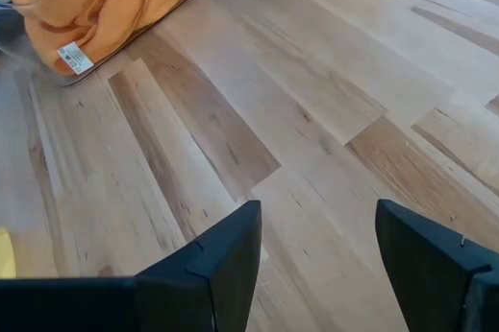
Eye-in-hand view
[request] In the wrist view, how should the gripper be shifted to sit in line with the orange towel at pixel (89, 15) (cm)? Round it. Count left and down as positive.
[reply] (23, -8)
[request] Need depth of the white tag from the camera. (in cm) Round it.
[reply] 34
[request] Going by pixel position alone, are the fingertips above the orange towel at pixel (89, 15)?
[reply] no
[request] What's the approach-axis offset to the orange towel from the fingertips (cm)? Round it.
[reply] 27
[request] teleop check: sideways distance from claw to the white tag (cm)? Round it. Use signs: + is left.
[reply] 25
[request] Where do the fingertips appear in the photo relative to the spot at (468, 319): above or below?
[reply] above
